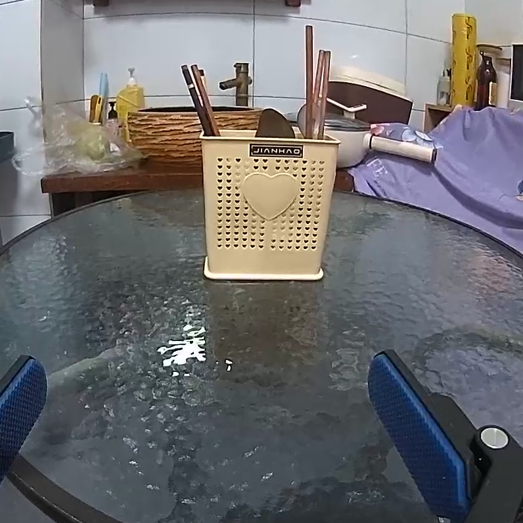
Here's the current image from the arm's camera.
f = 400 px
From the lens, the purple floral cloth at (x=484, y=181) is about 83.8 cm away.
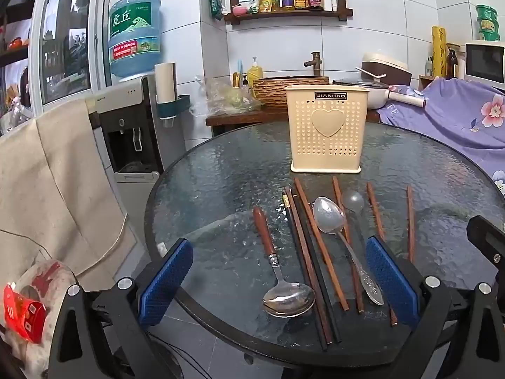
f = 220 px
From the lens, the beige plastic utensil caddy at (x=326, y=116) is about 34.4 cm away.
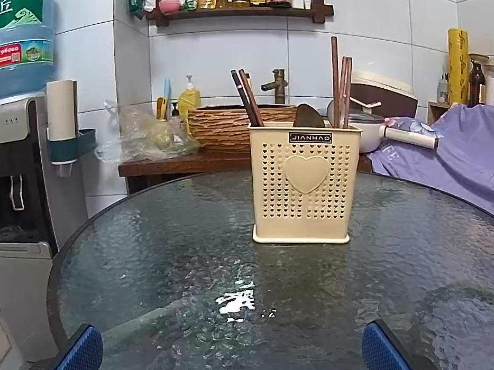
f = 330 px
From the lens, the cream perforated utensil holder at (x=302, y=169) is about 38.9 cm away.
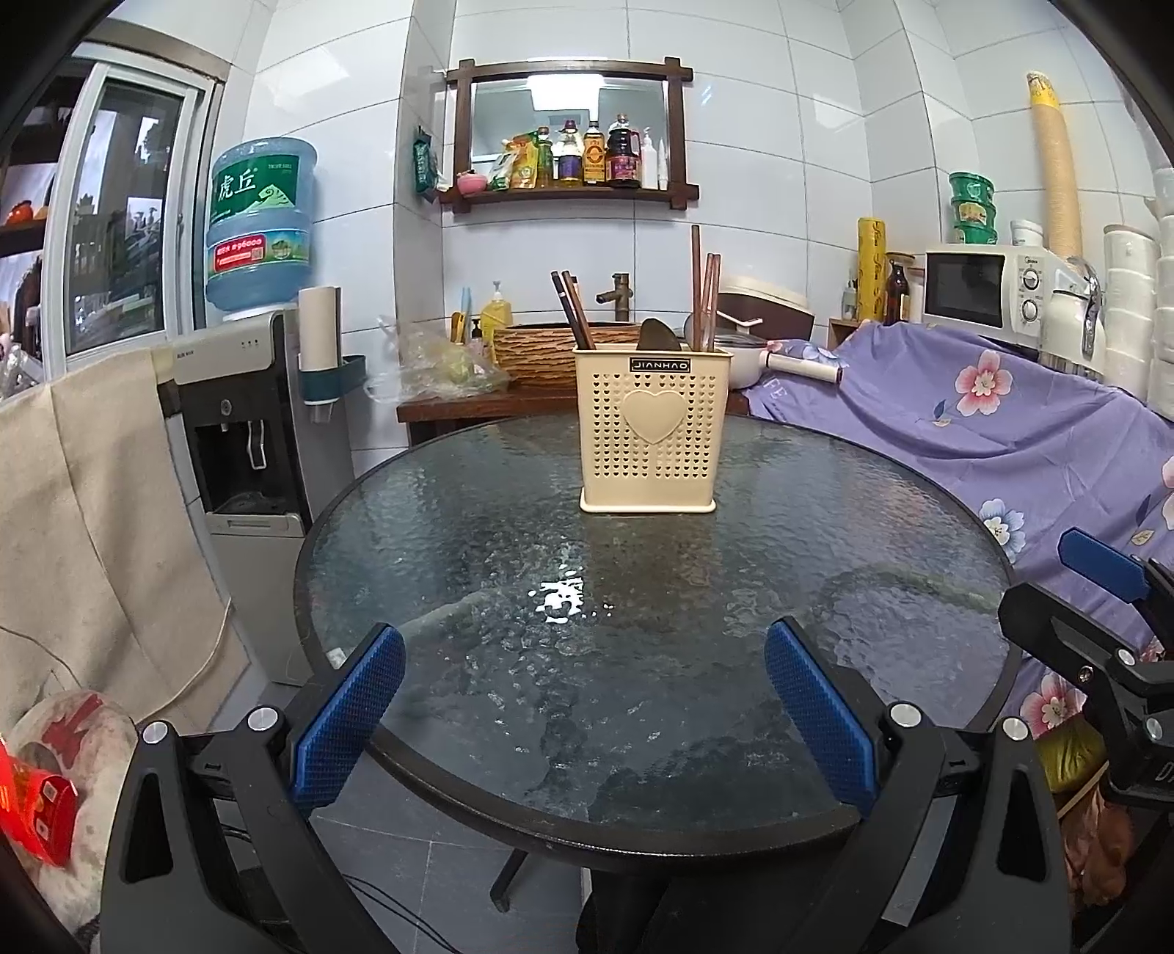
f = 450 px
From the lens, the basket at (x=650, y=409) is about 39.0 cm away.
